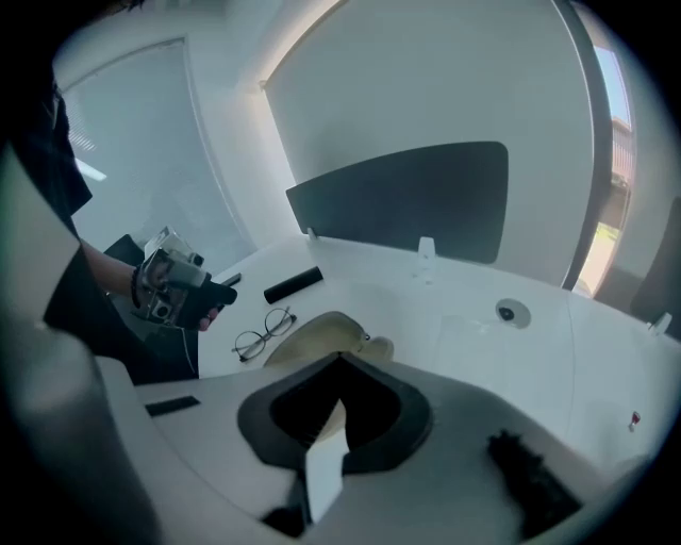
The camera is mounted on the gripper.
Prompt: Tell me how far into the scene the spot at pixel 228,227 sits, measured from the camera. Give it in centimetres. A rough figure will do.
Response: 82

Prompt: Quick one: depth of the spot at pixel 356,233 in centimetres? A rough figure will do.
Response: 54

Prompt: What's the depth to the spot at pixel 285,317 in centimetres? A rough figure will do.
Response: 35

